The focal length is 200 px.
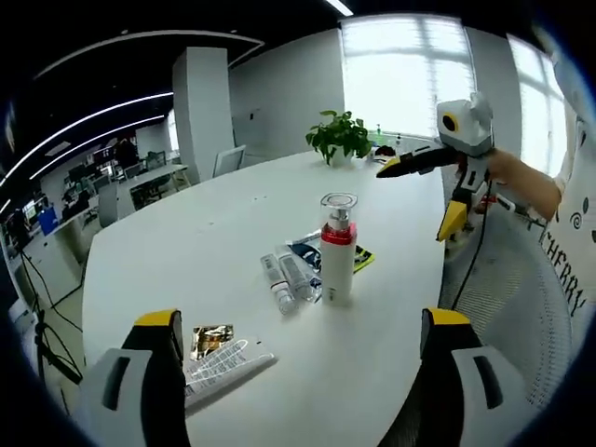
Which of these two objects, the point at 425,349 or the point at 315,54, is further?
the point at 315,54

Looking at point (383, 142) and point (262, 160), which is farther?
point (262, 160)

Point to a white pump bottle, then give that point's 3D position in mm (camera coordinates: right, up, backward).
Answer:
(337, 256), at (42, -40, -228)

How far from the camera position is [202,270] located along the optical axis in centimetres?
36.3

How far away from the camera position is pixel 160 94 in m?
2.91

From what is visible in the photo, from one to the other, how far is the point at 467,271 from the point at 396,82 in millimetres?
2535

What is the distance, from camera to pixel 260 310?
27.6cm

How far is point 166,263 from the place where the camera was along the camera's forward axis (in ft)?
1.26

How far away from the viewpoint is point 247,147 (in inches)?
136.67

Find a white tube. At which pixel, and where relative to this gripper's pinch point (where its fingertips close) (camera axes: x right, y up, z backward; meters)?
[223,368], offset (-0.090, -0.121, -0.047)

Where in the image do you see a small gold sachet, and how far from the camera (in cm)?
(211, 339), 22.4 cm

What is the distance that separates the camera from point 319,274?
339 millimetres

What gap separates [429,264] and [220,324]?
39.3 centimetres

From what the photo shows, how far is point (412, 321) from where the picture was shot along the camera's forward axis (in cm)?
22.8

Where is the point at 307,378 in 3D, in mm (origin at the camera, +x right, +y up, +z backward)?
(6, -184, -178)

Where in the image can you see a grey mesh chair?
(512, 298)

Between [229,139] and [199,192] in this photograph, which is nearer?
[199,192]

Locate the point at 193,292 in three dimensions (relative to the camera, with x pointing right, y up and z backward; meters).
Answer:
(-0.202, -0.130, -0.306)

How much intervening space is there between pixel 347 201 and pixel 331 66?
2879mm

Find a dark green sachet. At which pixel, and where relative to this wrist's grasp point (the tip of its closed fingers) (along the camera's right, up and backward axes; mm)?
(361, 260), offset (116, -22, -236)

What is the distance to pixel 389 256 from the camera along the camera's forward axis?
0.37 meters

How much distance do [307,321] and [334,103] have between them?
276.6cm

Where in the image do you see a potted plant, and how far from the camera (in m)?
(340,137), 0.961 m
